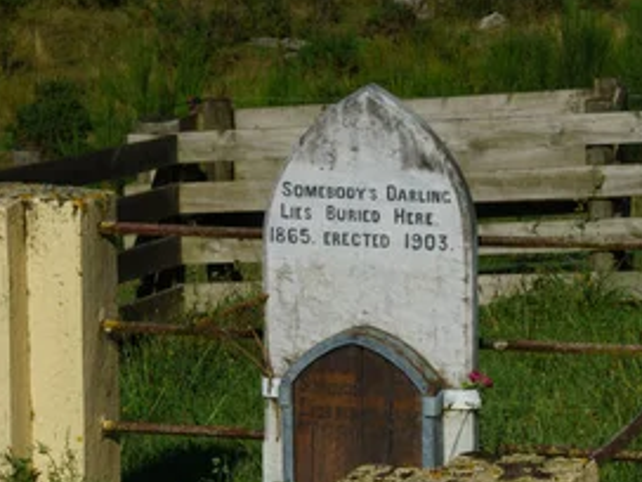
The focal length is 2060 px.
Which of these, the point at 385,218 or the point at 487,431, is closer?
the point at 385,218

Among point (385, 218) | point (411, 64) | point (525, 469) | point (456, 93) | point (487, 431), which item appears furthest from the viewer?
point (411, 64)

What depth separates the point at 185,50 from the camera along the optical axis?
846 inches

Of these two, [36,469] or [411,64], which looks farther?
[411,64]

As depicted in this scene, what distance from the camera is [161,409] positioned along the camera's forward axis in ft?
29.7

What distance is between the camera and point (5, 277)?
22.4ft

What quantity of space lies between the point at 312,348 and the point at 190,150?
5987mm

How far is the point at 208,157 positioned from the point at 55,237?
18.2 feet

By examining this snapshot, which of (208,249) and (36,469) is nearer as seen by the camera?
(36,469)

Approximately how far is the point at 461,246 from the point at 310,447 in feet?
2.87

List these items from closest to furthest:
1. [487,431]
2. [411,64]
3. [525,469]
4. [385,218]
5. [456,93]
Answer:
1. [525,469]
2. [385,218]
3. [487,431]
4. [456,93]
5. [411,64]

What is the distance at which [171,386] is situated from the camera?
933 cm

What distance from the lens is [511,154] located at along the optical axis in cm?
1245

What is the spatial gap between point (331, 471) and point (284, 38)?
62.3ft

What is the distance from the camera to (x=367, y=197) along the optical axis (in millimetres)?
6355

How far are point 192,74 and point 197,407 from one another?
10.2m

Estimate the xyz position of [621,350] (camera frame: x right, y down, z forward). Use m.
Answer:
(0.97, 0.36, 6.66)

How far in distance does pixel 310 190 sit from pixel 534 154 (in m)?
6.14

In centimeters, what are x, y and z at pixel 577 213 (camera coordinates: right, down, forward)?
(166, -18, 1333)

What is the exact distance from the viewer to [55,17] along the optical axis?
26.2 m

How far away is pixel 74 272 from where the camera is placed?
22.6 ft

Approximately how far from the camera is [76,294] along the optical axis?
22.7 ft

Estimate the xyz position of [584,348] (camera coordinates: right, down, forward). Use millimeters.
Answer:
(871, 355, 6809)
